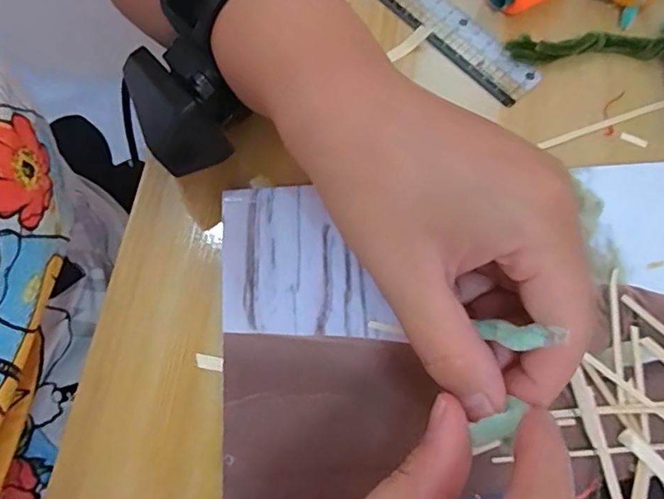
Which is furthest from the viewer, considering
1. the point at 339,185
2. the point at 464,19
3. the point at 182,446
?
the point at 464,19

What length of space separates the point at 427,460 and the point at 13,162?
0.585 feet

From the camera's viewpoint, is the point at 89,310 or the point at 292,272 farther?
the point at 89,310

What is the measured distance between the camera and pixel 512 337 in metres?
0.17

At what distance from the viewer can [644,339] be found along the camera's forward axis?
238mm

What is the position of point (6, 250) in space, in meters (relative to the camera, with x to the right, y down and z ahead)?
(-0.119, 0.000, 0.199)

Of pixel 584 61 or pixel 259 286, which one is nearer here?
pixel 259 286

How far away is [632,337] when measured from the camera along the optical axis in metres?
0.24

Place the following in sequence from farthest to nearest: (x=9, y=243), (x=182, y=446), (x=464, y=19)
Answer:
(x=464, y=19)
(x=182, y=446)
(x=9, y=243)

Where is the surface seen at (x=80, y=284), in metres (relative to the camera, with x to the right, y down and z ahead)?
(-0.133, 0.018, 0.289)

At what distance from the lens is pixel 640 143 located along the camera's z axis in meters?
0.28

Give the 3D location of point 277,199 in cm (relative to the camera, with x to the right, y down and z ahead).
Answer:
(-2.6, -2.4, 25.8)

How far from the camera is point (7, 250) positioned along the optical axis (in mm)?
200

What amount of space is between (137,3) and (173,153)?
0.09 m

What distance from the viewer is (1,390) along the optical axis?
0.667 ft

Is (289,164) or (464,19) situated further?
(464,19)

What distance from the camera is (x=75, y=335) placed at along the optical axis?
0.28 metres

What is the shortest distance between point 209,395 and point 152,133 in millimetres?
119

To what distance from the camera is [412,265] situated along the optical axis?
168mm

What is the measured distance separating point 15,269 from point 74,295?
0.08 m

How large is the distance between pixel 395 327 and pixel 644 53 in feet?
0.68

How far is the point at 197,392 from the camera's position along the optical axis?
244 millimetres

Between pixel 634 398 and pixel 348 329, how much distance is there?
0.13m
